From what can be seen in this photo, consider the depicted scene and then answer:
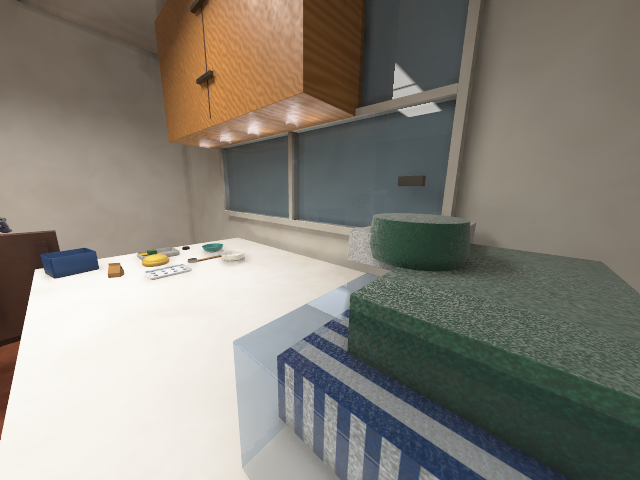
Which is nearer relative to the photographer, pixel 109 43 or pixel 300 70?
pixel 300 70

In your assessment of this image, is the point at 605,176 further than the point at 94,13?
No

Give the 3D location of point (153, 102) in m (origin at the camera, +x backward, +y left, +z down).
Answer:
(-2.703, 1.980, -1.635)

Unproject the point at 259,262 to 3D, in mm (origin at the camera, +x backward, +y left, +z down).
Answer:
(-1505, 400, 149)

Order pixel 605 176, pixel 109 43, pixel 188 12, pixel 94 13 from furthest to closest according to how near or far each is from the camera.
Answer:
pixel 109 43
pixel 94 13
pixel 188 12
pixel 605 176

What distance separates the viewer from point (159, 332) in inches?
29.91

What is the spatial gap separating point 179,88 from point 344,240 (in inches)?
68.36

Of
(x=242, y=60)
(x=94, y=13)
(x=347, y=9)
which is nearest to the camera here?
(x=347, y=9)

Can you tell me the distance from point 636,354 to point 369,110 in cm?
125.5

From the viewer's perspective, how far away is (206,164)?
106.22 inches

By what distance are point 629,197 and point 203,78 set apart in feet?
6.83

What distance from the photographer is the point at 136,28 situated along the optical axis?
7.344 ft

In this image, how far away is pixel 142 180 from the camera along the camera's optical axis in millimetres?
2737

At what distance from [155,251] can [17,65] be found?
2.23 metres

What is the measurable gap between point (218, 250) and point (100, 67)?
245.8 cm

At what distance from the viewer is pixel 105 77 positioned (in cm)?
237.8

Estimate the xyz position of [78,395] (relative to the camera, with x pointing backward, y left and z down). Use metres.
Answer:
(-0.526, 0.559, 0.360)

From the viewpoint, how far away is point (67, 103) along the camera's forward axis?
221.3cm

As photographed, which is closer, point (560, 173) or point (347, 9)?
point (560, 173)

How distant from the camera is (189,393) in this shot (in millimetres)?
536

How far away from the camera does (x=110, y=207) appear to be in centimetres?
255.9

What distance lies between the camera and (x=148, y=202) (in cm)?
281.4

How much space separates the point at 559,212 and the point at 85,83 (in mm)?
3843
